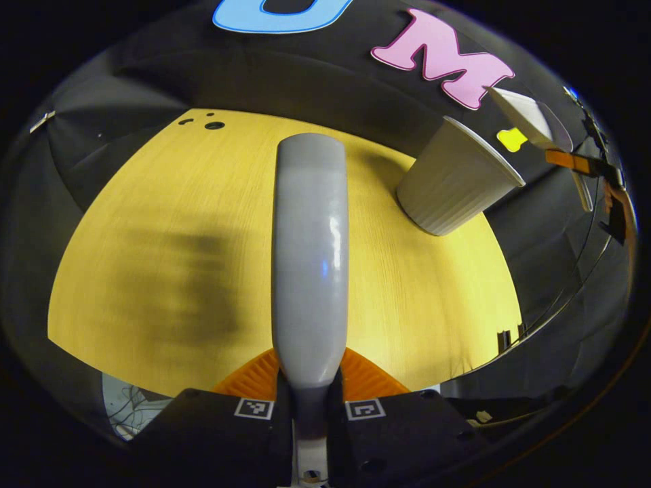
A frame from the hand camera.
the white ribbed garbage bin at pixel (454, 179) depth estimate (centimetres) = 31.6
far object point (460, 314) vs point (317, 400) = point (460, 314)
point (304, 268) depth (centimetres) = 9.9
